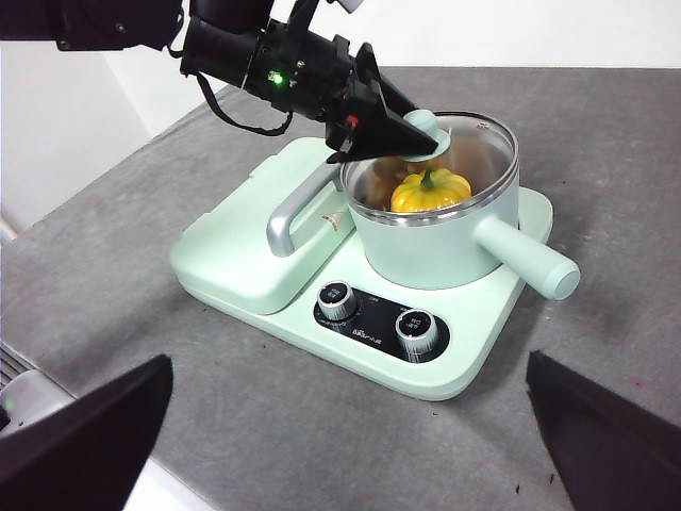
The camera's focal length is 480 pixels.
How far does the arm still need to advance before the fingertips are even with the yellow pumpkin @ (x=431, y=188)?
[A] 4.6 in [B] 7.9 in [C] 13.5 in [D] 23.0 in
C
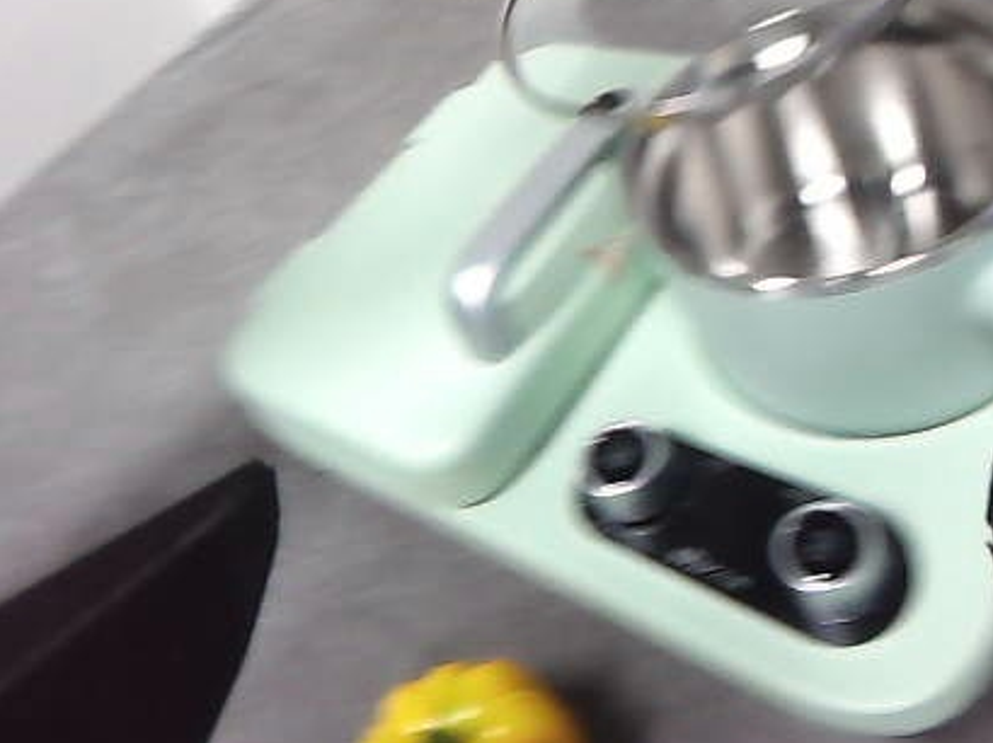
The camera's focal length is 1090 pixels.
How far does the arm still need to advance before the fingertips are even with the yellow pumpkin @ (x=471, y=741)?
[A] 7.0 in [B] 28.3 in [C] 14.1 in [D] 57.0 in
A
